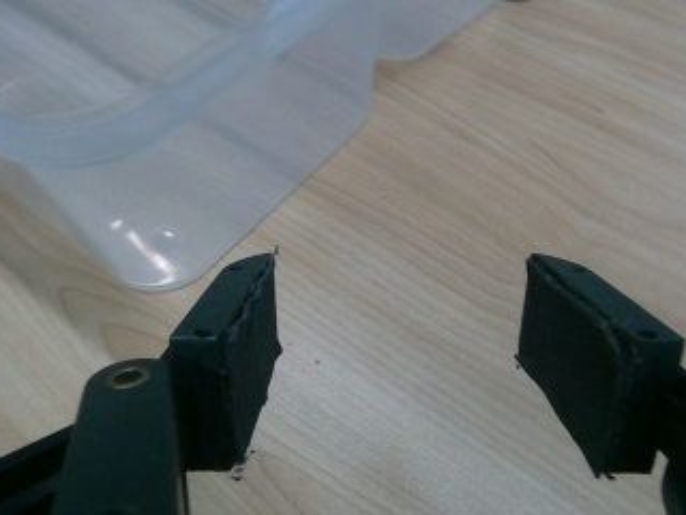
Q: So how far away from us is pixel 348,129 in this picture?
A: around 271 millimeters
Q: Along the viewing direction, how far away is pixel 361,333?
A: around 206 millimeters
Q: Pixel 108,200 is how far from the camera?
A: around 239 millimeters
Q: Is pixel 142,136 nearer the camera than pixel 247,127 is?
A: yep
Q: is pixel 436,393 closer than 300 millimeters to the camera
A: yep
